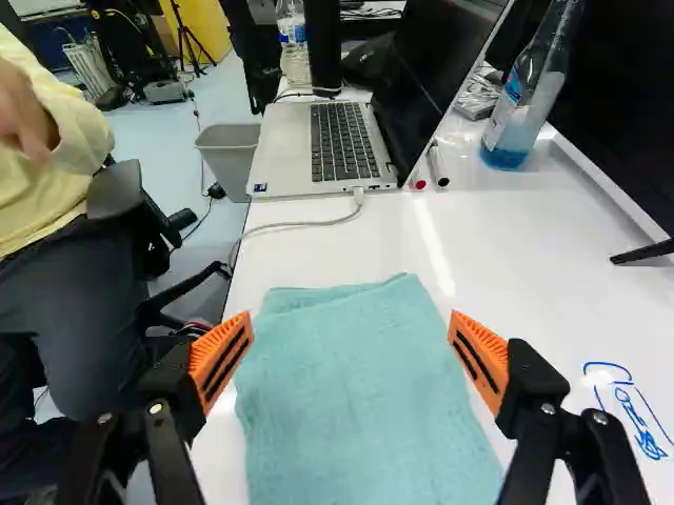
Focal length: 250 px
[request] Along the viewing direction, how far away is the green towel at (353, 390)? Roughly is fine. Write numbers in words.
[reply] two hundred millimetres
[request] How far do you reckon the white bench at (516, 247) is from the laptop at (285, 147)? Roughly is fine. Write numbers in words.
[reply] three hundred eighty-four millimetres
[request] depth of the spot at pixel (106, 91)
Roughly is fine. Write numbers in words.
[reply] two thousand five hundred fifteen millimetres
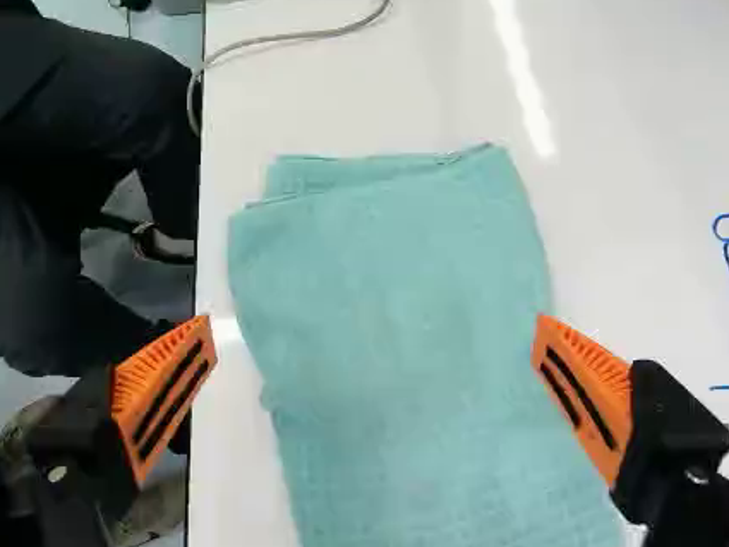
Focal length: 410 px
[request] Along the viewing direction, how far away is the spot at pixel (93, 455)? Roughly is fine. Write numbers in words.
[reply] one hundred fifteen millimetres
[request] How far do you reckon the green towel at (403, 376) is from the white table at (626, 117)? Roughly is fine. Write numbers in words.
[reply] two hundred forty-one millimetres
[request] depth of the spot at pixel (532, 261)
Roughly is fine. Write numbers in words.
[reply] two hundred forty-seven millimetres
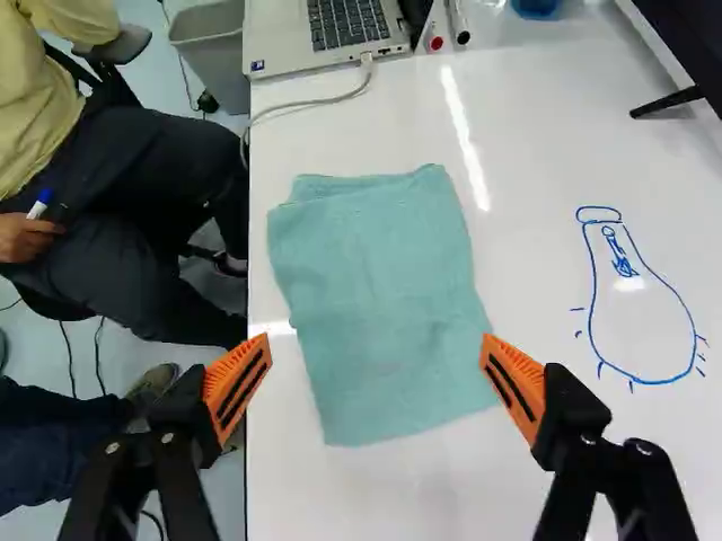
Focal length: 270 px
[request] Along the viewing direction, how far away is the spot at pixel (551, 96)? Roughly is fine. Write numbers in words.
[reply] three hundred seventeen millimetres
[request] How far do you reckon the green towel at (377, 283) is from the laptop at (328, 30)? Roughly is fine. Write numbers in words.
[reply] three hundred seventy millimetres
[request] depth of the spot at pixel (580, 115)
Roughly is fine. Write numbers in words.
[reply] three hundred six millimetres
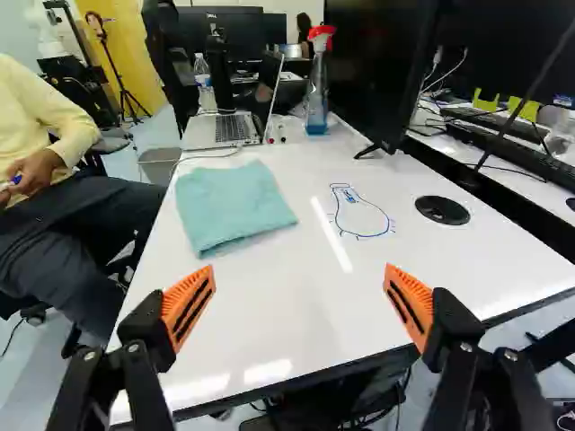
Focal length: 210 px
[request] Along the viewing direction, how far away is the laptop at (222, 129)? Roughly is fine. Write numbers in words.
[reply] six hundred ninety-nine millimetres
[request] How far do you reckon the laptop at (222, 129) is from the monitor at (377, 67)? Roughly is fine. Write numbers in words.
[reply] four hundred eighty-one millimetres
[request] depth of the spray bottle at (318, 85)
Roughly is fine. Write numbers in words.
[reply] six hundred thirty millimetres
